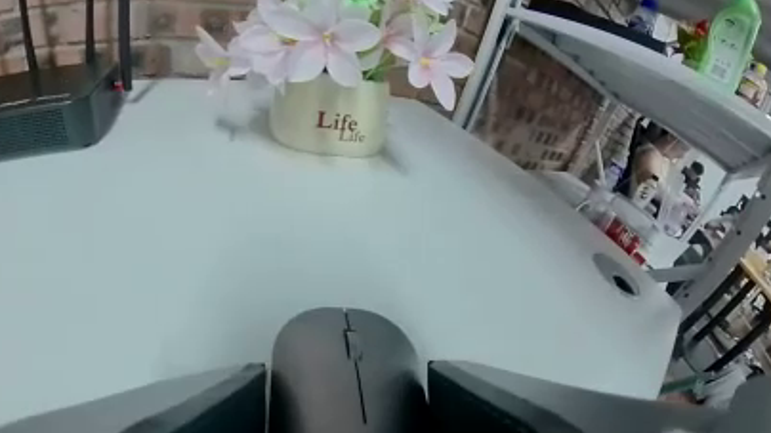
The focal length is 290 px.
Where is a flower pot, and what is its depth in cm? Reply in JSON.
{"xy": [319, 115], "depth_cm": 25.6}
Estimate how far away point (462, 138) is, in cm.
45.5
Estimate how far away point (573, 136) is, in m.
1.041
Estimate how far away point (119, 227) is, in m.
0.153
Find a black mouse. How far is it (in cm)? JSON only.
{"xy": [357, 397], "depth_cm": 10.0}
